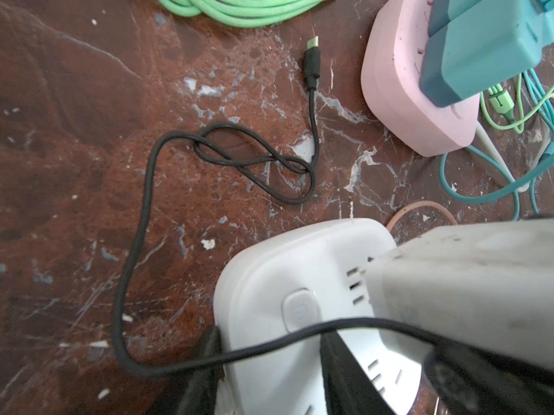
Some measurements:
### Tell me which of the point at (x=62, y=266) and the point at (x=424, y=172) is more distant from the lens.
the point at (x=424, y=172)

### If you measured from the camera, would the point at (x=404, y=43) or the point at (x=506, y=102) be closer?
the point at (x=404, y=43)

### What's the distance from my viewpoint to the point at (x=98, y=210)?
approx. 9.1 cm

